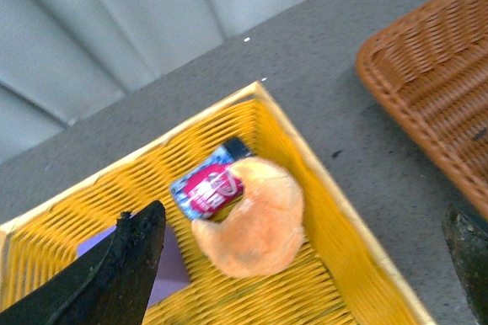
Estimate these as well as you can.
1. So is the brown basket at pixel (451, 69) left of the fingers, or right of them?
right
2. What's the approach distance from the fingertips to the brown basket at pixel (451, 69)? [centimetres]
approx. 24.7 cm
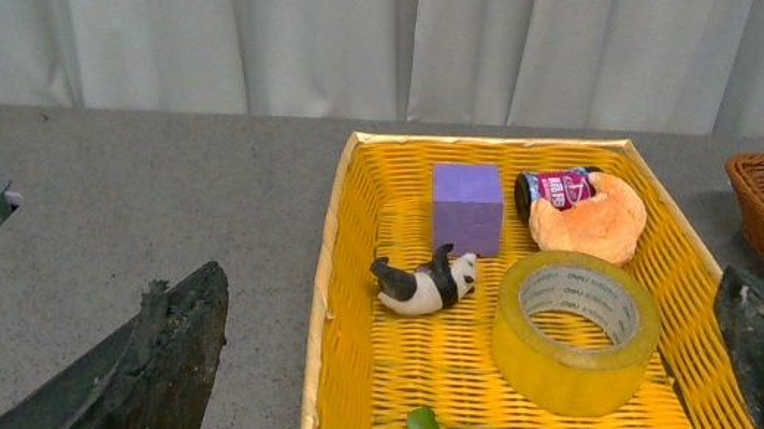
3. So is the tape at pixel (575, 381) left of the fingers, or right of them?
right
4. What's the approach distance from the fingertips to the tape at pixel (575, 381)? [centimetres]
approx. 17.0 cm
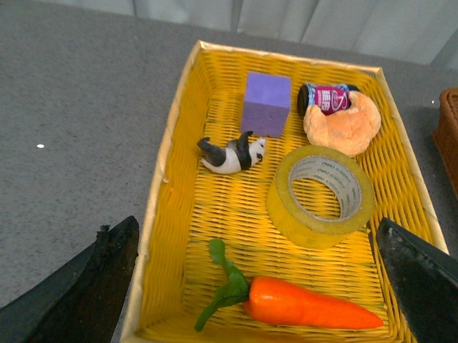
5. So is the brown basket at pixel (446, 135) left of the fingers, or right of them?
right
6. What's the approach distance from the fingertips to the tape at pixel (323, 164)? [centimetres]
approx. 21.8 cm
